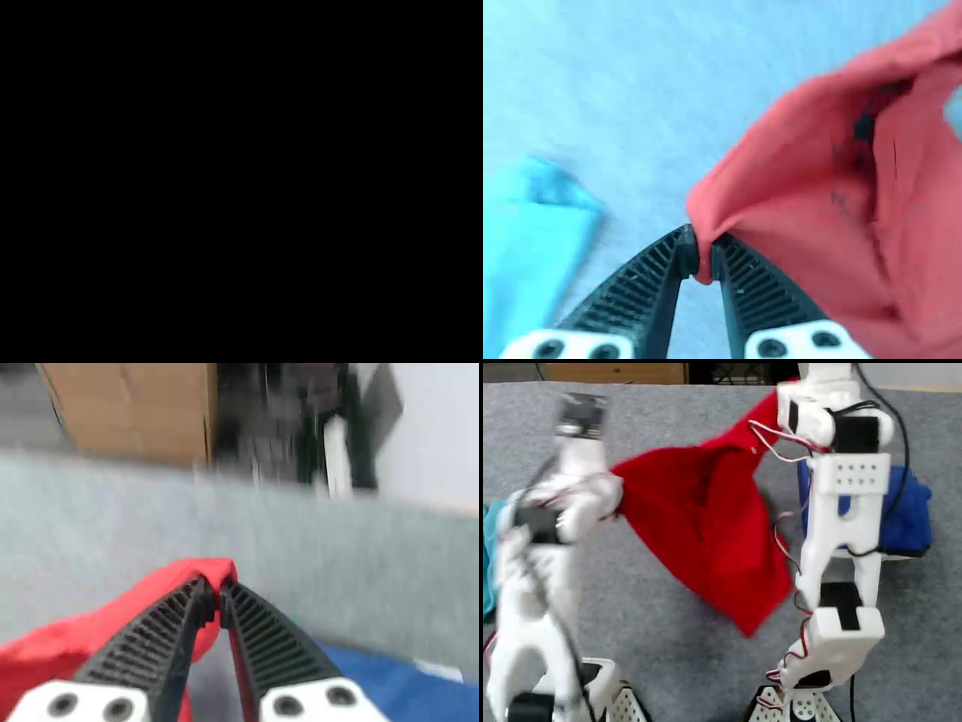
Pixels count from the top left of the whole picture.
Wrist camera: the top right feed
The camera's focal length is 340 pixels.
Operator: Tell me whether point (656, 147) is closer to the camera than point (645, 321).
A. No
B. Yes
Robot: A
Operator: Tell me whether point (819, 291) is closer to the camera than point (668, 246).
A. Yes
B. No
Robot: B
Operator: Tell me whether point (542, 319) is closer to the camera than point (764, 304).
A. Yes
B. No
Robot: B
